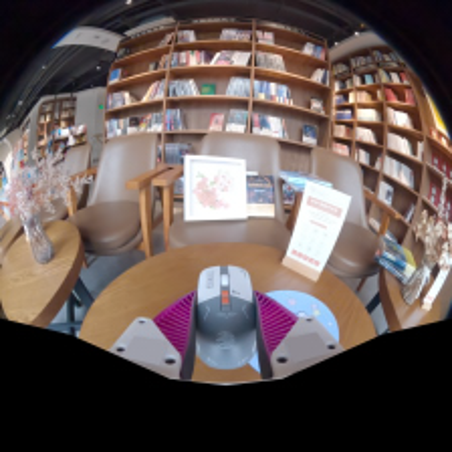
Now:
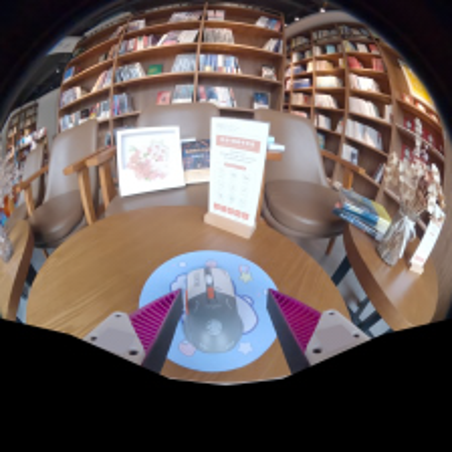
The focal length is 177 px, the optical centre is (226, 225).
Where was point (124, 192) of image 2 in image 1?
[188, 217]
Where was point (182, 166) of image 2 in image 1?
[246, 199]
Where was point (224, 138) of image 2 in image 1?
[314, 200]
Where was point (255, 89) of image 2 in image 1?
[304, 121]
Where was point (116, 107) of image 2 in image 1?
[168, 122]
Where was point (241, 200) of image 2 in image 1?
[316, 251]
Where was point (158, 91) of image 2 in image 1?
[211, 112]
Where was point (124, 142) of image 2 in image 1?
[192, 167]
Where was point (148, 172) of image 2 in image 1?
[213, 201]
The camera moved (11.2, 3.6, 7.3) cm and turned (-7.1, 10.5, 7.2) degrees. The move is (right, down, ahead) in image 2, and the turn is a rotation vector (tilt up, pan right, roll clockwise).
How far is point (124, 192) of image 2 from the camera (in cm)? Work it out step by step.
Same point in image 1: (188, 217)
Lens distortion: too large to triangulate
Estimated depth ≈ 61.9 cm
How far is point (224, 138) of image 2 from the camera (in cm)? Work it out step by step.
Same point in image 1: (314, 200)
Lens distortion: too large to triangulate
Estimated depth ≈ 27.4 cm
